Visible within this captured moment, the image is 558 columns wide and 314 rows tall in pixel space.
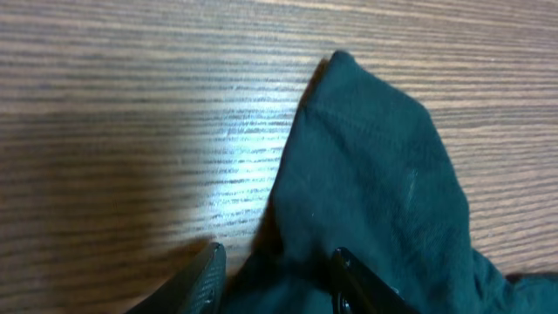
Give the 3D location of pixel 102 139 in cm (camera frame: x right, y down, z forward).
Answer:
(-5.8, -0.6, 9.2)

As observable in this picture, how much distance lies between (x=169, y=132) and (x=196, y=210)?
0.095 feet

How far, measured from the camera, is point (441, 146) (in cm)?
12.5

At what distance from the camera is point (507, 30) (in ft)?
0.506

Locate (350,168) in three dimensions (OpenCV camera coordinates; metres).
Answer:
(0.028, 0.004, 0.115)

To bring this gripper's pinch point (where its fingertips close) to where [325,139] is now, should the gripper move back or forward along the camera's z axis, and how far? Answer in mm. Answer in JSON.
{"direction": "forward", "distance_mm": 18}

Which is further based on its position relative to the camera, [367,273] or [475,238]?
[475,238]

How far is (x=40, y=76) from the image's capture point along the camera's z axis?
0.087m

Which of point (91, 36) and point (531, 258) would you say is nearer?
point (91, 36)

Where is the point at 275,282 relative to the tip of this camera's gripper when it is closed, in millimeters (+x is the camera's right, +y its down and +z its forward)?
(0, 11, 7)

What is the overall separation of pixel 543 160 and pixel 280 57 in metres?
0.164

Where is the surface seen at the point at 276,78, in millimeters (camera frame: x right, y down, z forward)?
(-1, -31, 112)

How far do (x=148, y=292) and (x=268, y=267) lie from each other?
0.042 m

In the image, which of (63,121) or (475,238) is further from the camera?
(475,238)

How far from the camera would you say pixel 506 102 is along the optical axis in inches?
6.00

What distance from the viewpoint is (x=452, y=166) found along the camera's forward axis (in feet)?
0.414

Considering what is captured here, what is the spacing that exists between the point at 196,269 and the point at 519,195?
0.567 ft

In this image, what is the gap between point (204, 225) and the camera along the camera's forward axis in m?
0.101

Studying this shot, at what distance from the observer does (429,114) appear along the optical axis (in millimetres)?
126

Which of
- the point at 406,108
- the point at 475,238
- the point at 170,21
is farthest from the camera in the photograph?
the point at 475,238

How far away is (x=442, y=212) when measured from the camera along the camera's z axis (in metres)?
0.121

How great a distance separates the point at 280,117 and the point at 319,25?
0.141 feet

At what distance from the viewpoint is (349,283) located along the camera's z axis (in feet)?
0.239

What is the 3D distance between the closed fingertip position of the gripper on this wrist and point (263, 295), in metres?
0.016

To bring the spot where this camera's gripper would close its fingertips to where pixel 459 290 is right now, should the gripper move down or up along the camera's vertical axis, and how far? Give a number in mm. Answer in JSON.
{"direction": "down", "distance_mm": 21}

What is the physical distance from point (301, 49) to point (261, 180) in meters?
0.056

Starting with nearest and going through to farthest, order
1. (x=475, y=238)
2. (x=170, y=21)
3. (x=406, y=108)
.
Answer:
(x=170, y=21) → (x=406, y=108) → (x=475, y=238)
